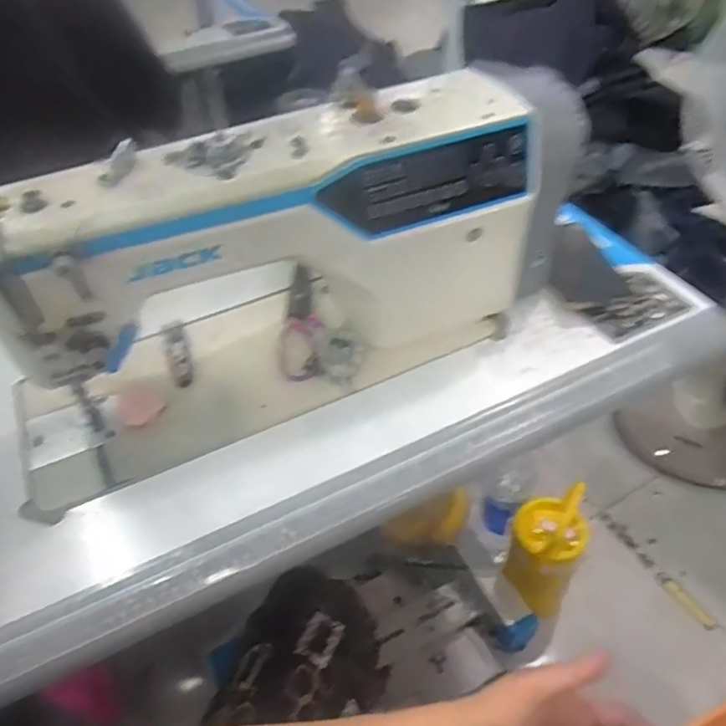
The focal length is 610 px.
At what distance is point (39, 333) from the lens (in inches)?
17.47

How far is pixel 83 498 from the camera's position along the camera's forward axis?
50.4 cm

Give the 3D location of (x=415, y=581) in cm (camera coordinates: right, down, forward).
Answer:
(10.0, 41.7, 116.0)

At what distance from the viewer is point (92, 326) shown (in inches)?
18.00

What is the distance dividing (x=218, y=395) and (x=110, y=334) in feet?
0.425

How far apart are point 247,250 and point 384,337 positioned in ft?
0.603

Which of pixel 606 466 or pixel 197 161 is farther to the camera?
pixel 606 466

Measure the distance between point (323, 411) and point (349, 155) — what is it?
0.228 meters

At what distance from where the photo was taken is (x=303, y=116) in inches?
19.20

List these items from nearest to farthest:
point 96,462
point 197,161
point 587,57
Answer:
1. point 197,161
2. point 96,462
3. point 587,57

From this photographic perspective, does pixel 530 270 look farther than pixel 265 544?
Yes

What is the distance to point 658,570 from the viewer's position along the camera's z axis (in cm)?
113.3

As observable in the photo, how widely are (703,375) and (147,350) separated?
1.147 m

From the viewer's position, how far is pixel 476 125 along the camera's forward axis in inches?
19.14

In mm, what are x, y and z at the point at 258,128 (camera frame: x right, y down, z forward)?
(-80, -179, 465)

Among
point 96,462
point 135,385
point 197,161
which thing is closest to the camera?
point 197,161

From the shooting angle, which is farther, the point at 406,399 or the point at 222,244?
the point at 406,399

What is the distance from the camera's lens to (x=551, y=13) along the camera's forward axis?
1224mm

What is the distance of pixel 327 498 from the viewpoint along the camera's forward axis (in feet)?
1.658

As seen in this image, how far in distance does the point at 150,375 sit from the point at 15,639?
0.816ft

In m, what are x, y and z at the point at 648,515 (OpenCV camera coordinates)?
(0.557, 0.298, 1.188)

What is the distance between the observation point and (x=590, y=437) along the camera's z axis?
1368 mm

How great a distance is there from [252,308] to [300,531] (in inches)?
10.70
